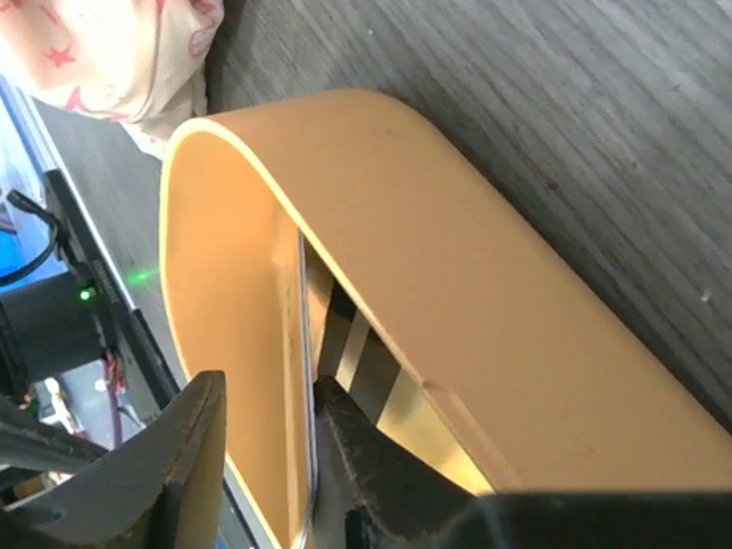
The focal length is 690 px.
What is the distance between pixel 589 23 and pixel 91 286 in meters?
0.377

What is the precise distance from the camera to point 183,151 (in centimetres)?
14.3

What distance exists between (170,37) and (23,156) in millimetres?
428

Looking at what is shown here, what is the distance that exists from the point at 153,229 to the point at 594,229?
0.243 meters

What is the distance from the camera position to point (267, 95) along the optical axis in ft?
0.629

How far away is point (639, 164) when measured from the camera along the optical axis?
4.30 inches

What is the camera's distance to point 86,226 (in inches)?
17.14

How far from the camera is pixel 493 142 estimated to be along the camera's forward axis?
0.429ft

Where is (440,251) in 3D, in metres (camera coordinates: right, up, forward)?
(0.011, 0.003, 0.106)

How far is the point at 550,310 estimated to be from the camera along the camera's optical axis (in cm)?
10.5

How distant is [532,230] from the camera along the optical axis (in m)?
0.123

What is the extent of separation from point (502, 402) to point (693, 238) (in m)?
0.040

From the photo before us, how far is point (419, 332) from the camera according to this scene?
0.307ft

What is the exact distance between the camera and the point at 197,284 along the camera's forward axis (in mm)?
182

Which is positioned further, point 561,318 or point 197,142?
point 197,142

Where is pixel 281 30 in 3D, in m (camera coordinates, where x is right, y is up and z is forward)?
(-0.022, 0.062, 0.176)

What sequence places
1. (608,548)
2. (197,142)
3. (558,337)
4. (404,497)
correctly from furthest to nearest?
1. (197,142)
2. (558,337)
3. (404,497)
4. (608,548)

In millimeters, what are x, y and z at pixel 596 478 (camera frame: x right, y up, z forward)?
(28, -25, 87)

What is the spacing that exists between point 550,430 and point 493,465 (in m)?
0.011

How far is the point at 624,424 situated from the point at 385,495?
0.035 metres

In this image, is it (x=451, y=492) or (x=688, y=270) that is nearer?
(x=451, y=492)

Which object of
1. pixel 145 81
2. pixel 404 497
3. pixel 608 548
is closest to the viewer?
pixel 608 548
